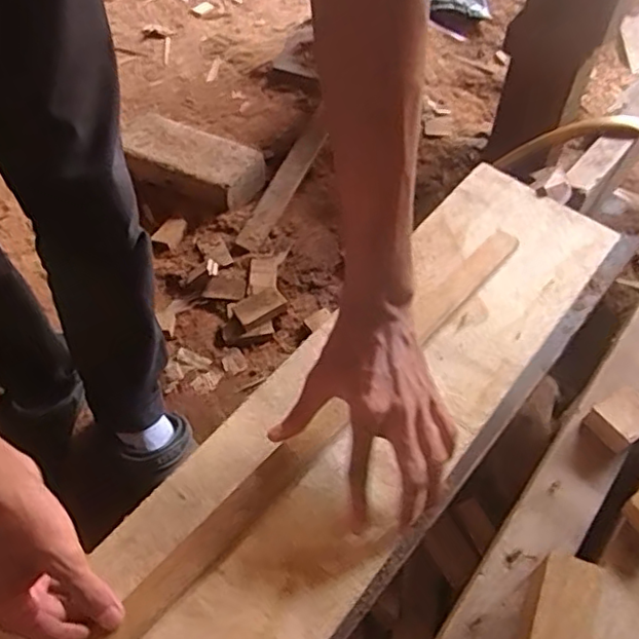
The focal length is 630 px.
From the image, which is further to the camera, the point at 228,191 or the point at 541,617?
the point at 228,191

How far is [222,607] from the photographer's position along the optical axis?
43.4 centimetres

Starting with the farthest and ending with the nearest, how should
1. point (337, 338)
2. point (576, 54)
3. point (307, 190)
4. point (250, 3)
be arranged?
point (250, 3)
point (307, 190)
point (576, 54)
point (337, 338)

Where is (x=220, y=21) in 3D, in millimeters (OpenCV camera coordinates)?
(-281, -842, 1834)

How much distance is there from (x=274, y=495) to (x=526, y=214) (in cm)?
40.8

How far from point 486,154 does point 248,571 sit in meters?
1.221

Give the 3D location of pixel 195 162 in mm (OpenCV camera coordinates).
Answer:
(-249, -313, 1288)

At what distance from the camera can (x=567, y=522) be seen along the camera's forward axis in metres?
0.491

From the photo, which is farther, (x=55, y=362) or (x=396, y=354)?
(x=55, y=362)

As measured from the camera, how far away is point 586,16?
1160 millimetres

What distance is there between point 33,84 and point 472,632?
1.835 ft

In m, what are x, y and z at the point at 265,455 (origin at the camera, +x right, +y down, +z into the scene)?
(-0.043, 0.109, 0.503)

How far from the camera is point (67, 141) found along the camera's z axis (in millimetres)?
572

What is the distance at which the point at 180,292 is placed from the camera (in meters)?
1.171

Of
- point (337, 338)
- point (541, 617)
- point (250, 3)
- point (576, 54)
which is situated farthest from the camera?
point (250, 3)

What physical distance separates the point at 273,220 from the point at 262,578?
90.5 centimetres

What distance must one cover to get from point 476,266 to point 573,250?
111mm

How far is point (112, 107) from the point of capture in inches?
23.37

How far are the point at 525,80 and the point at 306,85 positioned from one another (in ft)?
1.702

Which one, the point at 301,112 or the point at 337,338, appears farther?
the point at 301,112

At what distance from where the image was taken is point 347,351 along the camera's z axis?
0.470 meters

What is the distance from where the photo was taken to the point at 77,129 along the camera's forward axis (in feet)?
1.885

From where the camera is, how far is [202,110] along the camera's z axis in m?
1.549
